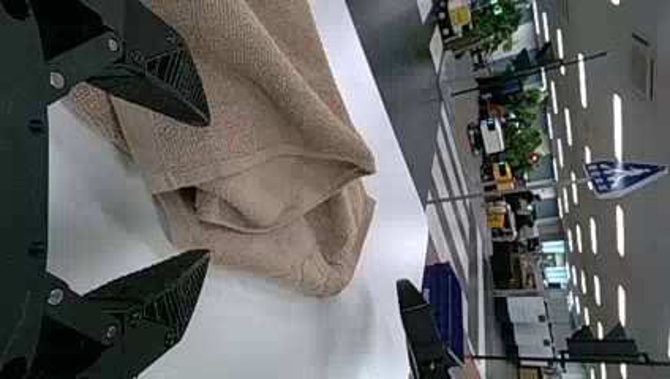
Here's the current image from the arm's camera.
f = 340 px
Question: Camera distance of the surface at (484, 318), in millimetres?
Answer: That's 6821 mm.

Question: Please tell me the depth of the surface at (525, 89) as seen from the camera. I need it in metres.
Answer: Close to 10.829 m.

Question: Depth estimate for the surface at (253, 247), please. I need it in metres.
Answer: The camera is 0.259 m from the surface at (253, 247).

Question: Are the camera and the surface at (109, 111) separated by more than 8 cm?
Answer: Yes

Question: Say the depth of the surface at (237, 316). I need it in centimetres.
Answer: That's 26.6 cm.

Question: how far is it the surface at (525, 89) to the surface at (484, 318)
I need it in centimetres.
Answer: About 766.8 cm, straight-line.

